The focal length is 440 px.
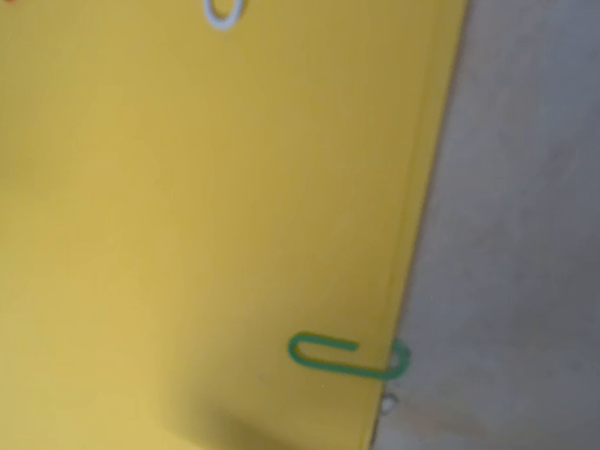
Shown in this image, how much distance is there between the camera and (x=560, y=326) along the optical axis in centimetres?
6.3

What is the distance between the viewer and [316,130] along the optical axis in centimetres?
7.0

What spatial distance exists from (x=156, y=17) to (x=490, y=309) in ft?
0.224

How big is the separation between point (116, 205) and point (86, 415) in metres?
0.065

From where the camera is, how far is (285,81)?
0.071m

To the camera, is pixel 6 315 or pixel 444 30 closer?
pixel 444 30

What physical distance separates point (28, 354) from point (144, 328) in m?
0.055

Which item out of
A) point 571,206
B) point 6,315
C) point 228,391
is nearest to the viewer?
point 571,206

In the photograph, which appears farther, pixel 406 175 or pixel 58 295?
pixel 58 295

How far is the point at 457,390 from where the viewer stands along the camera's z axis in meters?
0.071

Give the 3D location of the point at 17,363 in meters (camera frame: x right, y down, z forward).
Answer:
(-0.090, 0.041, 0.123)

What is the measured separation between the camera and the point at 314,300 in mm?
76

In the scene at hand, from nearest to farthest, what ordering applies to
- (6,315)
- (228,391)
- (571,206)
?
(571,206), (228,391), (6,315)

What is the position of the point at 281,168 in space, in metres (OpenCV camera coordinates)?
(-0.004, -0.008, 0.074)

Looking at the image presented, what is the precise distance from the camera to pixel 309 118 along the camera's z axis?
70mm

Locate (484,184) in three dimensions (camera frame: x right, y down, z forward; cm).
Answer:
(2.4, -0.4, 6.3)

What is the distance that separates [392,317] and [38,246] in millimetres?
88

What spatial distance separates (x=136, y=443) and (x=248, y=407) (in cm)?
4.3

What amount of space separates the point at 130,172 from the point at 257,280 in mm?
33

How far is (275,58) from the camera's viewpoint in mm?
70

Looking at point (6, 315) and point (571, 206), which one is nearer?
point (571, 206)

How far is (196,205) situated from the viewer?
82 mm

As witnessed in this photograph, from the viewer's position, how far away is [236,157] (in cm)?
7.7
